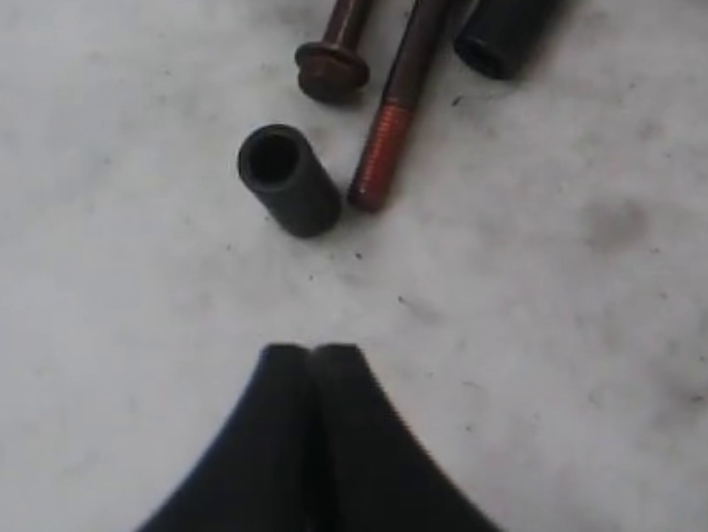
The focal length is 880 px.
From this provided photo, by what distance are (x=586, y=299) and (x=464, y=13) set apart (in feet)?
0.270

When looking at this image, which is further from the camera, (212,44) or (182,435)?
(212,44)

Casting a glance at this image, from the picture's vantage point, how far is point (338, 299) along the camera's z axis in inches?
8.76

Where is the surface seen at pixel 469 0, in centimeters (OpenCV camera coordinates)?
(3.1, -7.1, 23.4)

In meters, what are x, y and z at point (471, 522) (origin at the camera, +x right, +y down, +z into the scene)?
(0.010, 0.022, 0.080)

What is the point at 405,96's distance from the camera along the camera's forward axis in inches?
8.78

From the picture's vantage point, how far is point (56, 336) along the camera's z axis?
0.785 ft

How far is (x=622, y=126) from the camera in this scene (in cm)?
21.6

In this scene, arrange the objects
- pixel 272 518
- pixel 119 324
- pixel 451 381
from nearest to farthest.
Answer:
1. pixel 272 518
2. pixel 451 381
3. pixel 119 324

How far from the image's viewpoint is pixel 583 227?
21.2 cm

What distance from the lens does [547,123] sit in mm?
221

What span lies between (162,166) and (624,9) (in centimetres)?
13.0

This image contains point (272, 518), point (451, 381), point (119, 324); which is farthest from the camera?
point (119, 324)

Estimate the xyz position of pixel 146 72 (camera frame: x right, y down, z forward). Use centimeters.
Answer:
(-6.1, -5.7, 25.4)

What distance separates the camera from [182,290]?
0.233m

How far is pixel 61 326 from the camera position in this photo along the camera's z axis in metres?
0.239

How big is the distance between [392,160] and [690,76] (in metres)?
0.075

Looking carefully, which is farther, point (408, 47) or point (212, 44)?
point (212, 44)

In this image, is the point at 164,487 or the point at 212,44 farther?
the point at 212,44

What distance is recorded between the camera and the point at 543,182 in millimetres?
217

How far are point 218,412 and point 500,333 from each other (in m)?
0.072

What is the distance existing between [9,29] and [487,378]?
18.4 cm

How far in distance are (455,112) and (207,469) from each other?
15.8 centimetres
